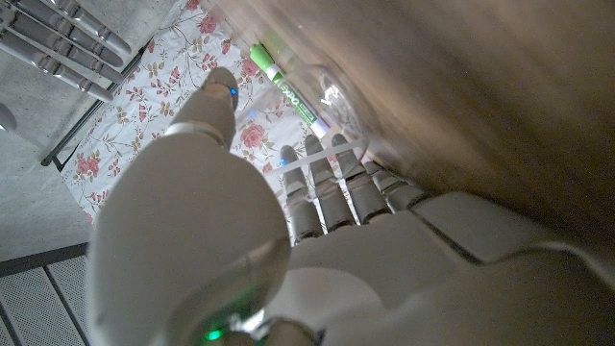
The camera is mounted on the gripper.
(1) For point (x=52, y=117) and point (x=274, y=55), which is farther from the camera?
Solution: Point (x=52, y=117)
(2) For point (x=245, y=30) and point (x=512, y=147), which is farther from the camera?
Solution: Point (x=245, y=30)
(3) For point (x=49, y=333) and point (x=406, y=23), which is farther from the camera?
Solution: Point (x=49, y=333)
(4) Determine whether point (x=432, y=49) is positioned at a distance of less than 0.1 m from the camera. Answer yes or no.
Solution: Yes
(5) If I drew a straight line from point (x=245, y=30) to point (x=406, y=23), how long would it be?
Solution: 0.283 m
